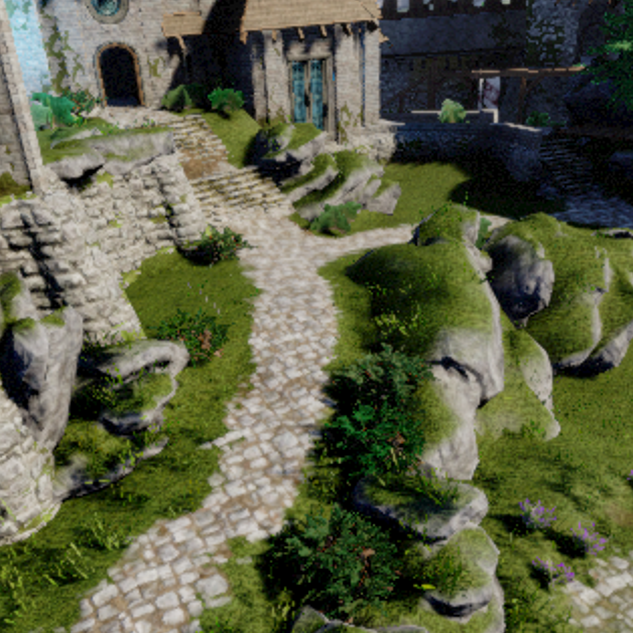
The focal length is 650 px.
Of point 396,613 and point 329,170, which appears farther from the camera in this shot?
point 329,170

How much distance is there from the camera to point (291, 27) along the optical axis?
30711 millimetres

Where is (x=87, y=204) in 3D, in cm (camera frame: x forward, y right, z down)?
(1955, -701, -337)

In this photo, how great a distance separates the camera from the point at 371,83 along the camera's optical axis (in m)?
37.5

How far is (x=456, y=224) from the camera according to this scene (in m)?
22.1

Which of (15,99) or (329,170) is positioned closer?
(15,99)

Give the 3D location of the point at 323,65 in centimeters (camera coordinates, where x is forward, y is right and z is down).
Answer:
(3279, 24, -1225)

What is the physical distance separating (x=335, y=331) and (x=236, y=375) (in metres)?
3.08

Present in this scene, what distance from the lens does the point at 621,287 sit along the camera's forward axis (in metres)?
21.3

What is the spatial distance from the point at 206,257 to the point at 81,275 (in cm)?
861

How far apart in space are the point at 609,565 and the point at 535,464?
2.94m

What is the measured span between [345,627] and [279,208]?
20035 millimetres

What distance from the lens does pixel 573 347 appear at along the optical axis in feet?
63.9

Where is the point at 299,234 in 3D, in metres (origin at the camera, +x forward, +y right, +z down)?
(25.50, -0.74, -3.13)

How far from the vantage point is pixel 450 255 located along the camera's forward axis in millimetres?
18731

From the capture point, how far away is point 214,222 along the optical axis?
82.6ft

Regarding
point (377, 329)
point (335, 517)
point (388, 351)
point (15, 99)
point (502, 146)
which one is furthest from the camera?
point (502, 146)

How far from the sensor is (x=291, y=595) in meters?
10.5

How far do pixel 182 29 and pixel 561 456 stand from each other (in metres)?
26.1

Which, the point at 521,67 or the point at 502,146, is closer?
the point at 502,146

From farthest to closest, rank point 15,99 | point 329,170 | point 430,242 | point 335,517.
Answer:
point 329,170 → point 430,242 → point 15,99 → point 335,517

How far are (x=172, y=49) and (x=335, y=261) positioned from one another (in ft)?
53.1

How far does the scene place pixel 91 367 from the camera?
13981mm
